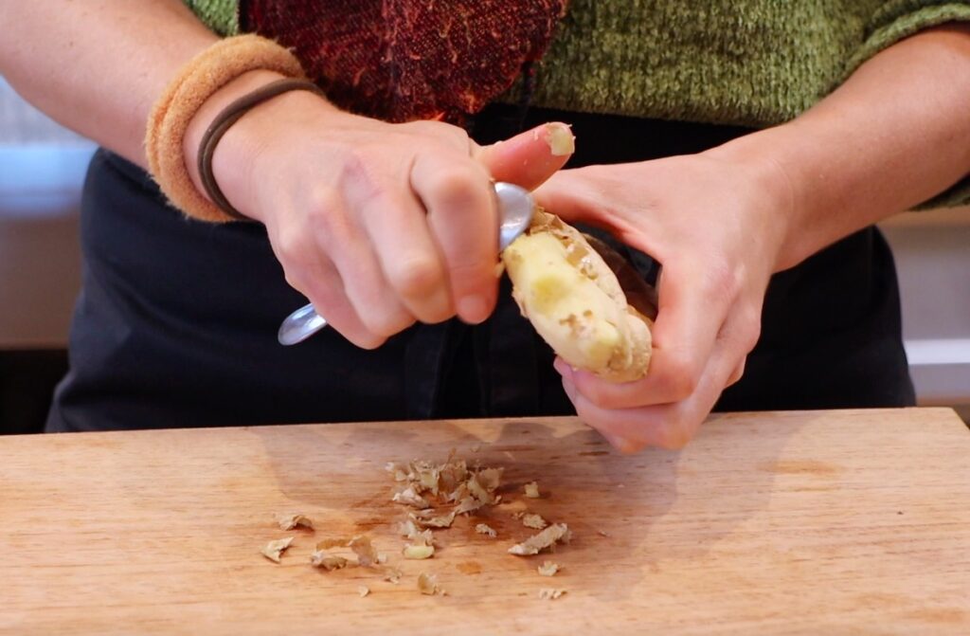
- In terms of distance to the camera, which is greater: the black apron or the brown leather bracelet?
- the black apron
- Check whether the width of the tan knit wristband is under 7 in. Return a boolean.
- true
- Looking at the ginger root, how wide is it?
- 1.8 in
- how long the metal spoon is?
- 5.6 in
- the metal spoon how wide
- 1.3 in
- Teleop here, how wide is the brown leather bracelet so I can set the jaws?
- 2.7 in
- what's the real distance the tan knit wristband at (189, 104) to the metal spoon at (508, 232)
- 7.5 in
